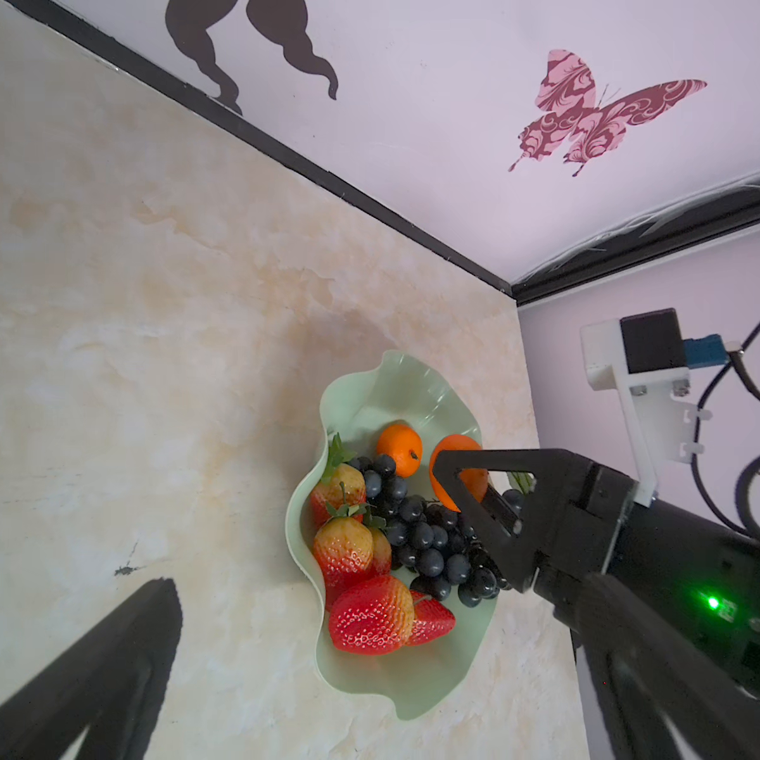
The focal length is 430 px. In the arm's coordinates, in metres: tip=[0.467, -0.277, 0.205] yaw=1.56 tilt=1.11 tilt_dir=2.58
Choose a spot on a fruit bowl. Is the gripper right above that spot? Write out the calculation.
Fruit bowl: pixel (393, 388)
Spot straight below the gripper: (94, 581)
Error right in the image ≈ 0.176 m
Error up in the image ≈ 0.128 m
Image right, in the arm's axes = (cos(yaw), sin(yaw)) = (cos(1.56), sin(1.56)) = (0.011, 1.000)
Image up, in the arm's axes = (-sin(yaw), cos(yaw)) = (-1.000, 0.011)
Move = error right × image right + error up × image up = 0.176 × (0.011, 1.000) + 0.128 × (-1.000, 0.011) = (-0.126, 0.177) m
Target = tip + move = (0.467, -0.277) + (-0.126, 0.177) = (0.341, -0.100) m
Length of the move = √((-0.126)² + 0.177²) = 0.217 m
Lined up (within 0.02 m)? 0.217 ≥ 0.02, so no
